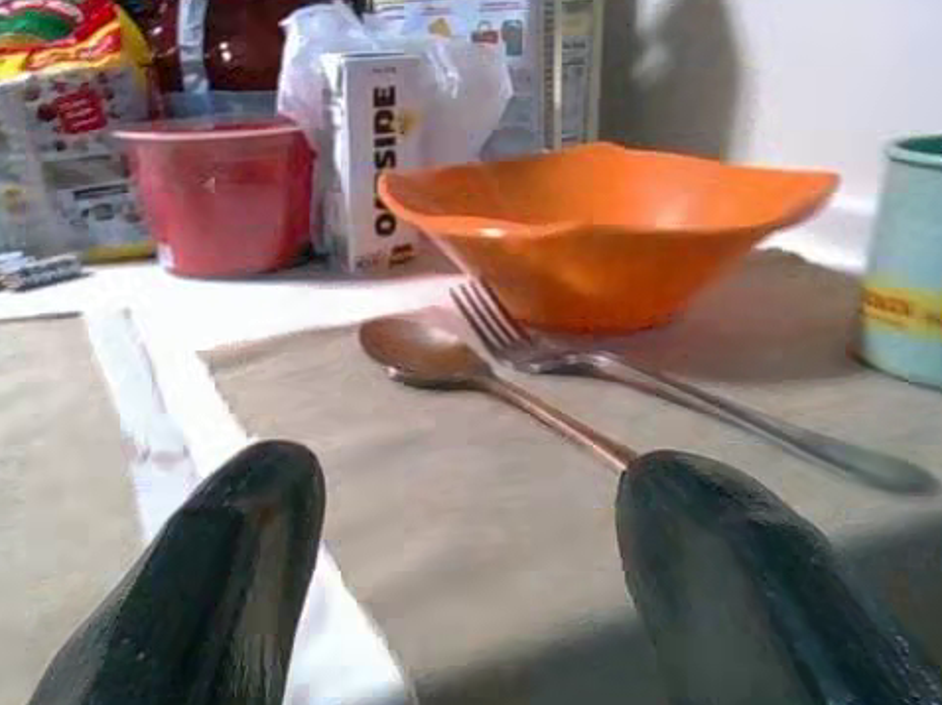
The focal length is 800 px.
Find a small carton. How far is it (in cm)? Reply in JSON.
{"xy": [371, 87], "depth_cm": 40.2}
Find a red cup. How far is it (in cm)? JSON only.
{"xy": [227, 186], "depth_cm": 42.0}
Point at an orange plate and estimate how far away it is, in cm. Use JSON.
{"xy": [572, 247], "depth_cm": 27.9}
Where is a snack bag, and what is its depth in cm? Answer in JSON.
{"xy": [16, 87], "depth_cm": 44.7}
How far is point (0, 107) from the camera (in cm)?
44.9
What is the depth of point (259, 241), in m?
0.439
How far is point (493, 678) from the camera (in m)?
0.169
